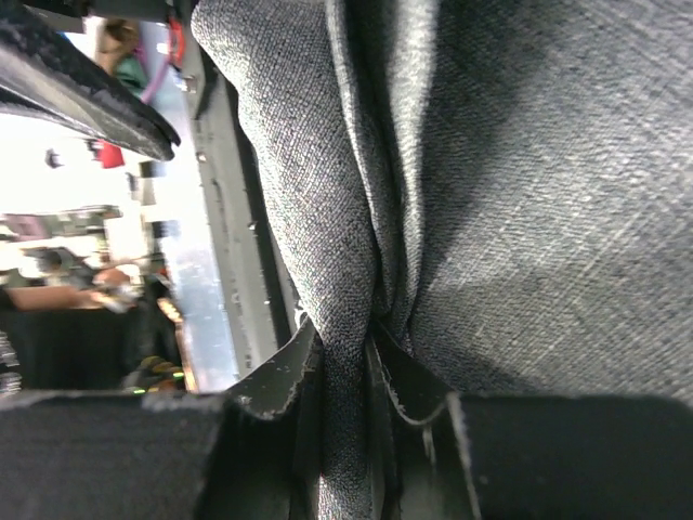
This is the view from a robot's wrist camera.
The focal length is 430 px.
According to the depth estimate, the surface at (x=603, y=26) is 0.073 metres from the camera.
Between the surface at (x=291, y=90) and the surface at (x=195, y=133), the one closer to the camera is the surface at (x=291, y=90).
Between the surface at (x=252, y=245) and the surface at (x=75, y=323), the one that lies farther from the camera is the surface at (x=75, y=323).
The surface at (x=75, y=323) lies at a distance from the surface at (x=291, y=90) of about 1.061 metres.
